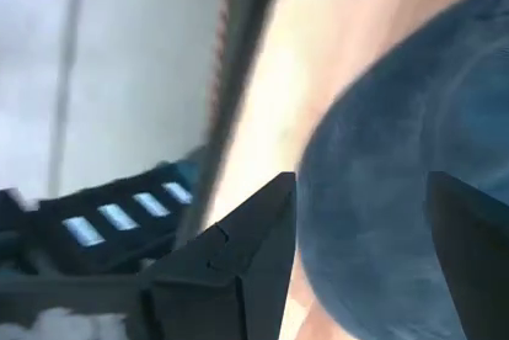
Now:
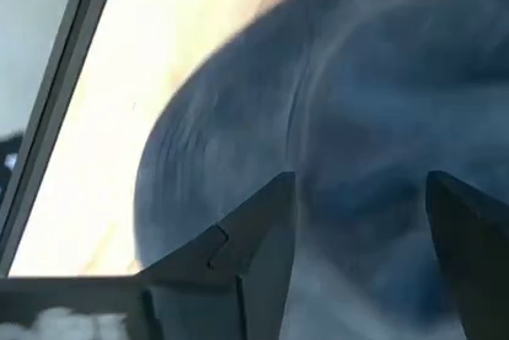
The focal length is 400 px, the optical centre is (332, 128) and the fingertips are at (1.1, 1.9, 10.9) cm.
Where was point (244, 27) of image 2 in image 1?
[369, 67]
